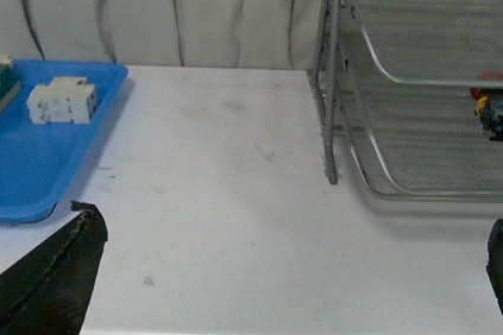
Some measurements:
Q1. Going by the photo, to move the white component at 61,100 to where the button at 501,113 is, would you go right or left?
A. right B. left
A1. A. right

Q2. Hey, quick question: would the white component at 61,100 be too wide for the gripper if the fingers open to 20cm?
A. Yes B. No
A2. B. No

